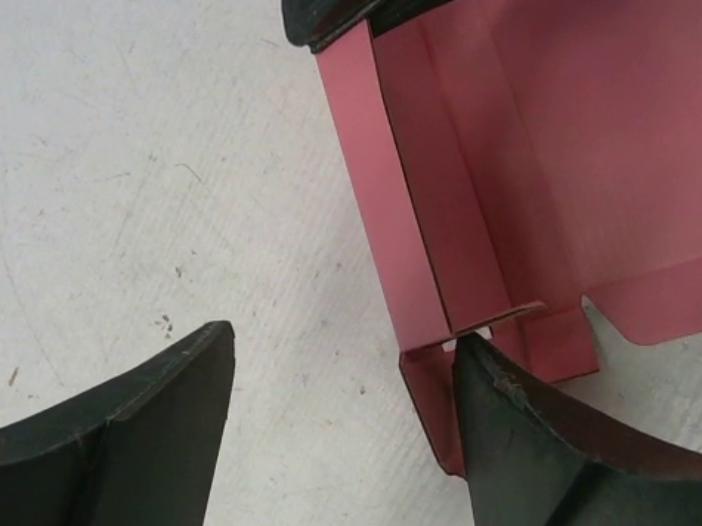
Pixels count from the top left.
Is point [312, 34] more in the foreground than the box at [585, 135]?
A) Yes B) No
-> A) Yes
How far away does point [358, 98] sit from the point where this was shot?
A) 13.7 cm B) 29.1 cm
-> A) 13.7 cm
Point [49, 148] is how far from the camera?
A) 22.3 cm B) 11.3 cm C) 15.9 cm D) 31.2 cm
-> D) 31.2 cm
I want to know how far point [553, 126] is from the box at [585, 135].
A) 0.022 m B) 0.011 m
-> B) 0.011 m
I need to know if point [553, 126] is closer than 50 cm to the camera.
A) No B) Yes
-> B) Yes
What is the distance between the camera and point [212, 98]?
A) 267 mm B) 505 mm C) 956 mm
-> A) 267 mm
